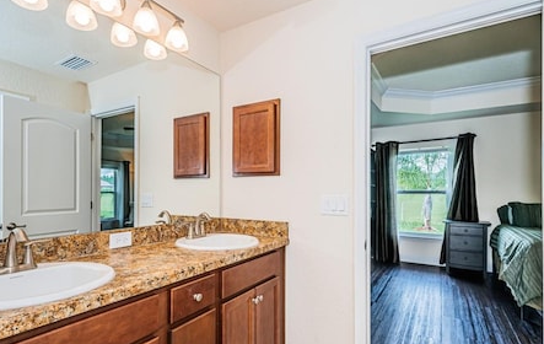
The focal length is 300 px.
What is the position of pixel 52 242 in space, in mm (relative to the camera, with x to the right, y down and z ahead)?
(-949, 307, 1190)

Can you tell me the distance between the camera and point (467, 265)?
4.11m

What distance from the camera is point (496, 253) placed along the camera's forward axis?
3.89 metres

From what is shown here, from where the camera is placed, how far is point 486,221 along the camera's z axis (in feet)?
14.2

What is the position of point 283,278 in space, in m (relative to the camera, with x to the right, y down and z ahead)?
(0.06, 0.68, 1.83)

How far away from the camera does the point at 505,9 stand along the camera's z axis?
146cm

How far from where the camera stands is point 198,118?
2098 millimetres

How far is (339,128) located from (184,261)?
3.71 feet

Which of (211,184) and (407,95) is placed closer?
(211,184)

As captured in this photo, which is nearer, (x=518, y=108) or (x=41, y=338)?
(x=41, y=338)

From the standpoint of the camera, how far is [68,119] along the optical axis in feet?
4.45

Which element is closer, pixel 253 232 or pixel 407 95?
pixel 253 232

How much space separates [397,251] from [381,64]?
3131mm

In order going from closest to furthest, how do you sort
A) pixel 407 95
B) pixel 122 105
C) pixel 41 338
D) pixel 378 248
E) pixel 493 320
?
pixel 41 338, pixel 122 105, pixel 493 320, pixel 407 95, pixel 378 248

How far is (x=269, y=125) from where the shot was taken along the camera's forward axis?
6.45 ft

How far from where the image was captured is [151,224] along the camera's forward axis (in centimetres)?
170

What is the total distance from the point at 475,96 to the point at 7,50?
4604 mm

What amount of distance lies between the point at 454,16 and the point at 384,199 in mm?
3809

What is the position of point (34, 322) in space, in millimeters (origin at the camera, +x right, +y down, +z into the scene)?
(-586, 372, 660)

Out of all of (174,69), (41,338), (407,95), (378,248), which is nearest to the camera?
(41,338)

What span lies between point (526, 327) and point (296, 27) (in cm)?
315

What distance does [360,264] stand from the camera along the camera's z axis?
163cm
